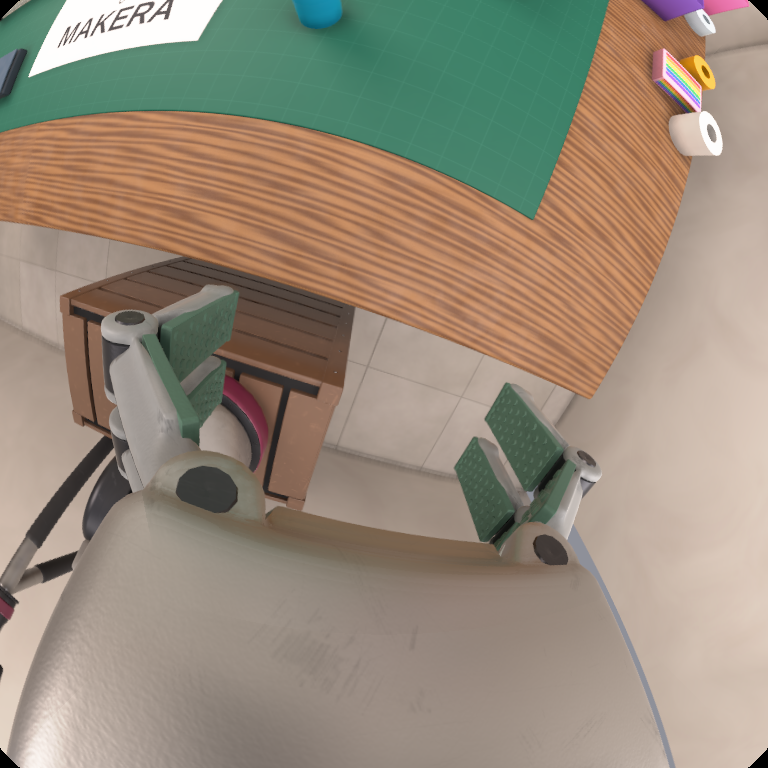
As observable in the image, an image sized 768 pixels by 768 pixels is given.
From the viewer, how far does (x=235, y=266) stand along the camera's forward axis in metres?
0.451

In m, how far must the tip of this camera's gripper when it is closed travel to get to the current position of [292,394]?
0.301

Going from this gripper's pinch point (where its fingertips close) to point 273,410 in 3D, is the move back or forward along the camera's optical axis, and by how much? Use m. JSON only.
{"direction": "forward", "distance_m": 0.289}

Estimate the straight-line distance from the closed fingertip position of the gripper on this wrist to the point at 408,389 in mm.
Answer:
1270

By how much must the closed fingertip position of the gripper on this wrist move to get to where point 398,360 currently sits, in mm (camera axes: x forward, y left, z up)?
(1198, -70, 101)

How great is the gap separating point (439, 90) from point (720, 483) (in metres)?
1.293

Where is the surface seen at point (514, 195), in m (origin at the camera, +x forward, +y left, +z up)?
(0.412, -0.205, 0.296)

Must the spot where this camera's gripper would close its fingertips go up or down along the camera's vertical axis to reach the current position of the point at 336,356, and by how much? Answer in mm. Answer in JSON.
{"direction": "up", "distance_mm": 45}

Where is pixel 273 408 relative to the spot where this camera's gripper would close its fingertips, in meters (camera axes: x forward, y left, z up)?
(0.288, 0.141, -0.030)

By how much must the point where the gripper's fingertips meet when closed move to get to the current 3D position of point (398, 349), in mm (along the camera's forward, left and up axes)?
(1175, -69, 145)

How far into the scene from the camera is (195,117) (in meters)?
0.321

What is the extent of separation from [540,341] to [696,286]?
1.071 m

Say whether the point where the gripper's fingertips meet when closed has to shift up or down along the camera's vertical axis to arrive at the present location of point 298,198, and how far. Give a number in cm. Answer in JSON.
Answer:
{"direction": "up", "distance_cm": 28.0}

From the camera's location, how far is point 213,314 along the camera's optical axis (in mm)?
90

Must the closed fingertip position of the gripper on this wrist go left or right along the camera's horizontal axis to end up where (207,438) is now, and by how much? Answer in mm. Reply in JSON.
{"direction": "left", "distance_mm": 192}

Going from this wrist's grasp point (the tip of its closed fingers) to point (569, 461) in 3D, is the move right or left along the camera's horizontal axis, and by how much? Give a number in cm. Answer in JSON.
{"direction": "right", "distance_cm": 6.6}

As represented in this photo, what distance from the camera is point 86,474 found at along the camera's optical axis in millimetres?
427

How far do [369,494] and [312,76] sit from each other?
140.4 centimetres

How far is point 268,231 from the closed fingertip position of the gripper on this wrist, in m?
0.418

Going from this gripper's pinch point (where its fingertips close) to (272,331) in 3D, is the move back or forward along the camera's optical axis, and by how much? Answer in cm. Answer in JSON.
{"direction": "forward", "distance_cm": 35.3}
